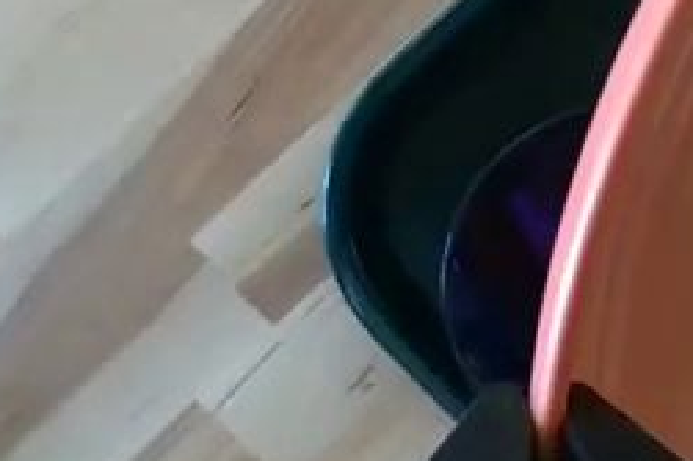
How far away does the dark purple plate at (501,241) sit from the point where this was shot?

It's about 34 centimeters away.

